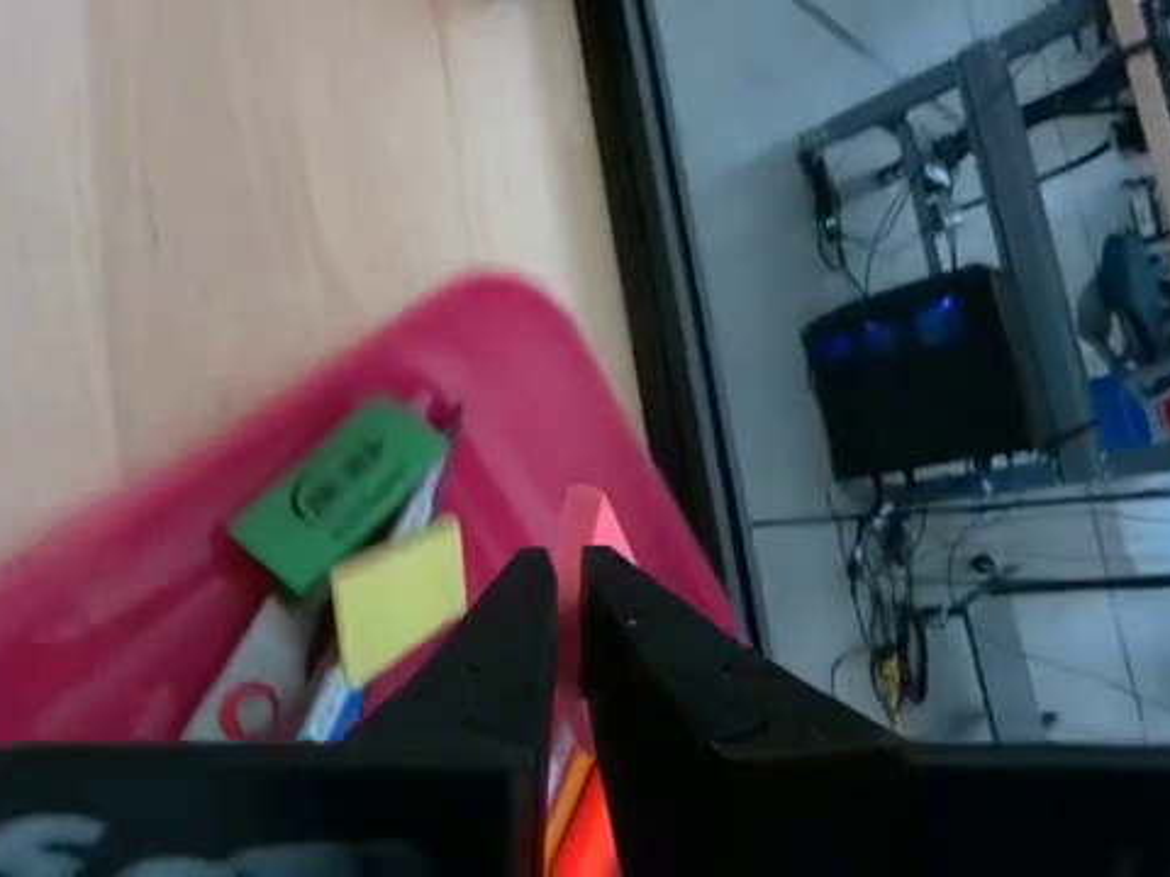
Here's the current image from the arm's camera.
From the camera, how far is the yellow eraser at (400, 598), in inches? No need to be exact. Close to 6 in.
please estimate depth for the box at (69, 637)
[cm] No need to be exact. The depth is 13 cm.
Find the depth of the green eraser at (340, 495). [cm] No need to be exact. 15 cm from the camera.
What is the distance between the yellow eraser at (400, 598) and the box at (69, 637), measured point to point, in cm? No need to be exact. About 6 cm apart.
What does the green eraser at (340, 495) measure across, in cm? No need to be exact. Around 2 cm, I'd say.
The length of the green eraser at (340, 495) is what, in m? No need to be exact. I'd guess 0.05 m.
